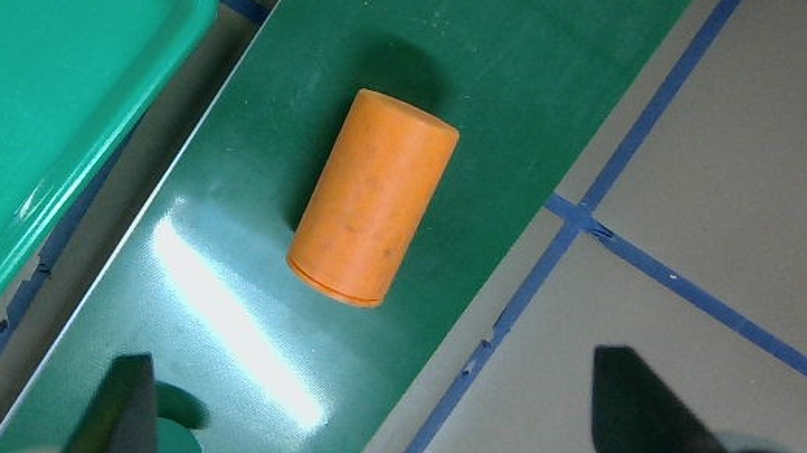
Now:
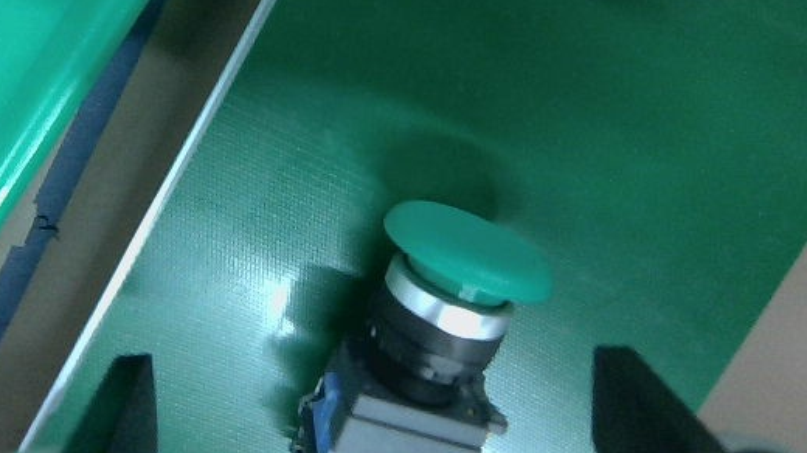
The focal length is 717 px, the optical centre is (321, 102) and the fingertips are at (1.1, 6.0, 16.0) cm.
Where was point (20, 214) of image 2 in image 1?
[31, 261]
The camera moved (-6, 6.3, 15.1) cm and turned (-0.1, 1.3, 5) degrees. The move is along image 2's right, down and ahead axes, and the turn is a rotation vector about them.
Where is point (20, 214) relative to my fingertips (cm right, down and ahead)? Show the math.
Match in image 1: (31, 261)
Lens distortion: small
Without the rotation = (31, 261) rotated by (0.1, -1.3, -5) degrees = (27, 287)
Shift in y = 287 - 214 = 73 px
Pixels from centre = 287 - 102 = 185 px
Depth = (focal length × move down - pixels from centre × move ahead) / shift = (717 × 6.3 - 185 × 15.1) / 73 = (4517.1 - 2793.5) / 73 = 1723.6 / 73 = 23.6 cm
Right of the camera = (x - centre x) × depth / focal length = (20 - 321) × 23.6 / 717 = -9.9 cm
Down from the camera = (y - centre y) × depth / focal length = (214 - 102) × 23.6 / 717 = 3.7 cm
From the fingertips = (right, down, depth) - fingertips = (-9.9, 3.7, 23.6) - (1.1, 6.0, 16.0) = (-11.0, -2.3, 7.6) cm
If I closed now, would that point be between the fingertips? no
